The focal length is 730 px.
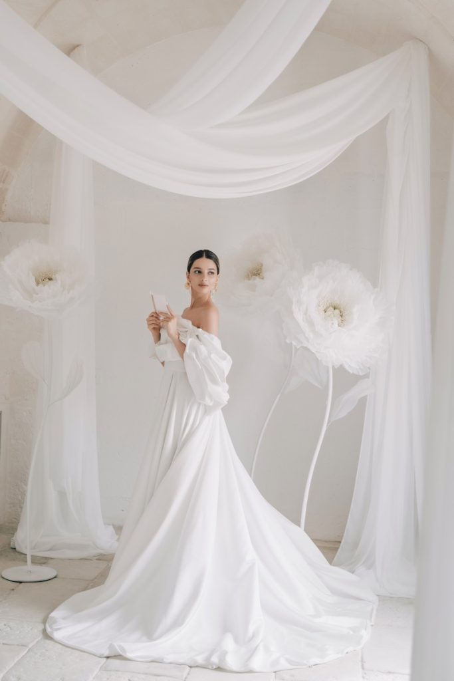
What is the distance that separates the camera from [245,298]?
4.60 metres

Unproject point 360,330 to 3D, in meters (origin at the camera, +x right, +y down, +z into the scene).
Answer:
(0.72, -0.06, 3.94)

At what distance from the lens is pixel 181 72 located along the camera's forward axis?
5.46 metres

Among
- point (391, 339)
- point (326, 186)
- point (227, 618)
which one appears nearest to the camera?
point (227, 618)

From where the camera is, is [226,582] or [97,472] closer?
[226,582]

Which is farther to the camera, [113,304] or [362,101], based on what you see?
[113,304]

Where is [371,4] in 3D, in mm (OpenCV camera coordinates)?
(892, -2073, 4535)

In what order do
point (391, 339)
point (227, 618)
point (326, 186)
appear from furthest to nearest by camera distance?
point (326, 186), point (391, 339), point (227, 618)

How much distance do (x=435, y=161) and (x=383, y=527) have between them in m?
2.54

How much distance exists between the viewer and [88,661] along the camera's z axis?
10.5 feet

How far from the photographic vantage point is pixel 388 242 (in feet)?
14.5

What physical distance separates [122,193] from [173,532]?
9.49 feet

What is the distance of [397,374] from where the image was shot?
14.2 feet

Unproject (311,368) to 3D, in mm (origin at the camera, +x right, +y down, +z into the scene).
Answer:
(538, 180, 4672)

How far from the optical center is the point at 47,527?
4934mm

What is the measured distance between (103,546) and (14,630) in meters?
1.36

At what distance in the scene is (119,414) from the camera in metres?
5.60

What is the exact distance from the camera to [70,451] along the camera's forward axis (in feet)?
16.0

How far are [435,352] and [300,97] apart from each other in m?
2.23

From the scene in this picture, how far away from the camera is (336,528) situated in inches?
209

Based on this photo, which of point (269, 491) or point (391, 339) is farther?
point (269, 491)

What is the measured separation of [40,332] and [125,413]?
0.89m

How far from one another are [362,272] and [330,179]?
722mm
